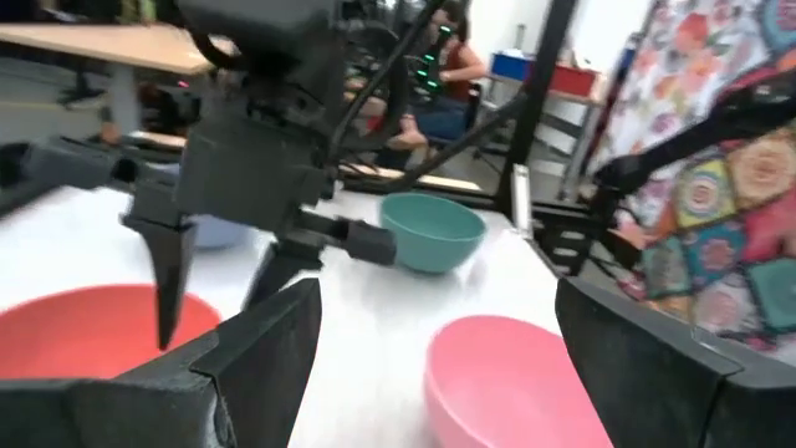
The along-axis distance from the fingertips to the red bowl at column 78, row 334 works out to 137 mm.
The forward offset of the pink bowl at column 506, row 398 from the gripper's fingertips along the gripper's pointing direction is 175 mm.
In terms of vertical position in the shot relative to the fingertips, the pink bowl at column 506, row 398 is further down.
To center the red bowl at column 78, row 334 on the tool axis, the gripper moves 233 mm left and 108 mm down.
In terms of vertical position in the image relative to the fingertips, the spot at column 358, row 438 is further down.
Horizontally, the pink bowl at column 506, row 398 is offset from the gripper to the right.
